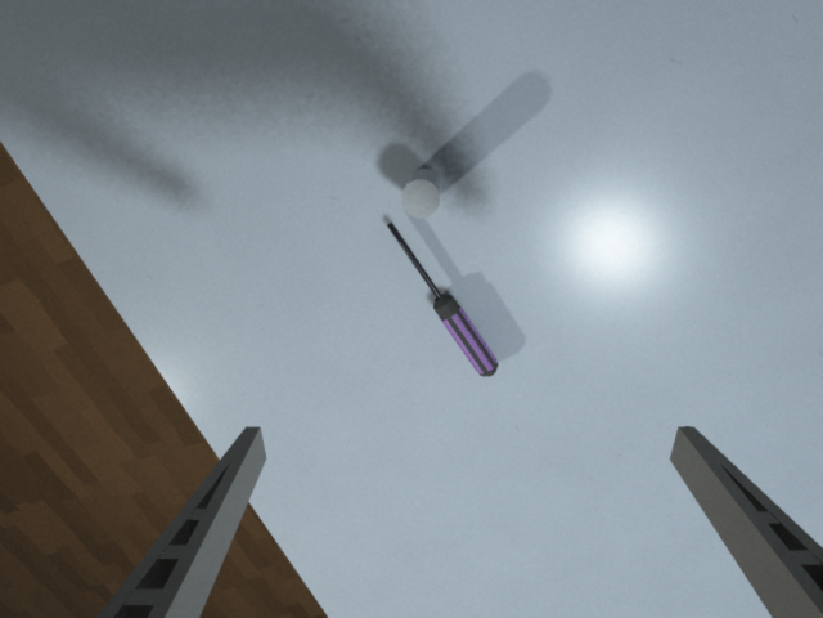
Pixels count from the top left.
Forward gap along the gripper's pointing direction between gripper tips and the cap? Still 9.7 cm.
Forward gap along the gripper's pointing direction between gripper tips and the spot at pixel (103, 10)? Still 13.7 cm.
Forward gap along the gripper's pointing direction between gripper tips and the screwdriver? Still 11.4 cm.
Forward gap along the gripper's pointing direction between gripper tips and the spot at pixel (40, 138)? Still 14.0 cm.
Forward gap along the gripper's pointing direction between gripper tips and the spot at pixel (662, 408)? Still 11.9 cm.
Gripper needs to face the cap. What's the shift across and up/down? That's 1.3 cm to the left and 4.7 cm up.
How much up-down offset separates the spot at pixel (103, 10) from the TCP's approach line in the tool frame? Just 11.7 cm up.
